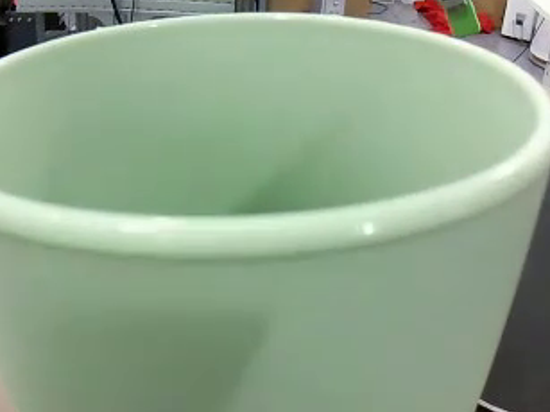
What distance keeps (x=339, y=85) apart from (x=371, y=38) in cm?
1.1

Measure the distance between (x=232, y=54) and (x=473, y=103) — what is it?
0.05 metres

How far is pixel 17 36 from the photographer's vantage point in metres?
1.69

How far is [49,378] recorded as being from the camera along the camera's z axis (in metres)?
0.07

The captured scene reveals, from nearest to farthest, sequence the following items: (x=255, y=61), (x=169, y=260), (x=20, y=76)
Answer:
(x=169, y=260) → (x=20, y=76) → (x=255, y=61)

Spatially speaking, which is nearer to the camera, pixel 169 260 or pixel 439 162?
pixel 169 260

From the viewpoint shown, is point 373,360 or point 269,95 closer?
point 373,360

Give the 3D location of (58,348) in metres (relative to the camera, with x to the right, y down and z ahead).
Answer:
(-0.022, 0.015, 0.062)

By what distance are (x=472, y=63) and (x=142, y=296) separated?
65mm

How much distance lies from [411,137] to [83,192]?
0.194 ft

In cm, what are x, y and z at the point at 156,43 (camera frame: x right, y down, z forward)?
(-2.1, -2.9, 11.4)

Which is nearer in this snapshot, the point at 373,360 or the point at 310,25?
the point at 373,360

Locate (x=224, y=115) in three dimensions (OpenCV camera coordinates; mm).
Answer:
(-9, -17, 123)

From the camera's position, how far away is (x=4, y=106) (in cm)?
9.5

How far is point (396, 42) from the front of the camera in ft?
0.35

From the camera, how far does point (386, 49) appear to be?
0.11m

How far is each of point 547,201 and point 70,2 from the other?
1459mm

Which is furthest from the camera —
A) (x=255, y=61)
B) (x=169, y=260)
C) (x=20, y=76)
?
(x=255, y=61)

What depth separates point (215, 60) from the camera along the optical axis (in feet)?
0.39

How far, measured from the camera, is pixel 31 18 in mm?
1736

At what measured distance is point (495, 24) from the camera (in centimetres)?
430.2

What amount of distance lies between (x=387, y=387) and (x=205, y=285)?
2.4cm

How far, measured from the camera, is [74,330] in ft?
0.20
